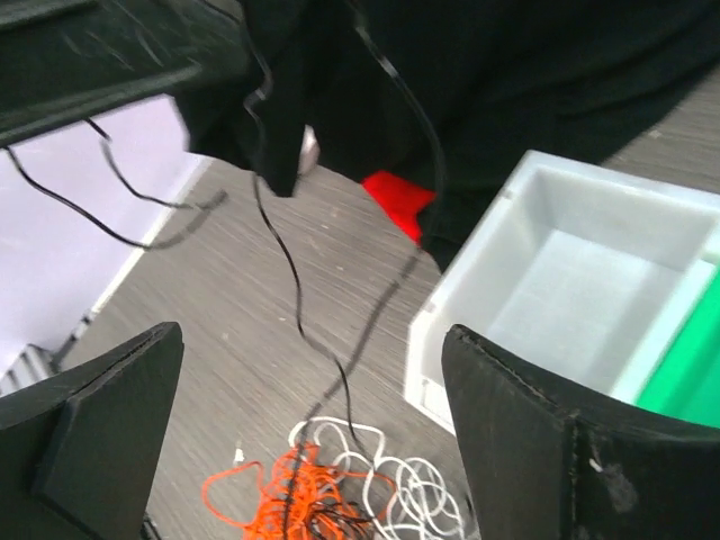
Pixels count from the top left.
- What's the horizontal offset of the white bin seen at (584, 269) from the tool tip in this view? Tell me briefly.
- 19.0 centimetres right, roughly.
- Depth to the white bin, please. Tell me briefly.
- Close to 34.0 centimetres.
